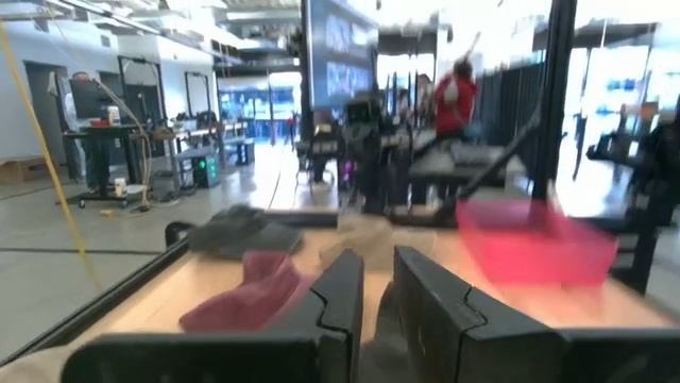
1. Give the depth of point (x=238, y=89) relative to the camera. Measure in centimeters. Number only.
549.4
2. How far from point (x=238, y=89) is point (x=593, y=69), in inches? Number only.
197.8
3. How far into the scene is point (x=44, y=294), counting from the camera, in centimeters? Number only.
225.3
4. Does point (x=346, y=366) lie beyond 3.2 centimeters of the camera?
yes
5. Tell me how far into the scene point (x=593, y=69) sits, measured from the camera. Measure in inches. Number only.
173.0
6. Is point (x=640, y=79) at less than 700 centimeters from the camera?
yes
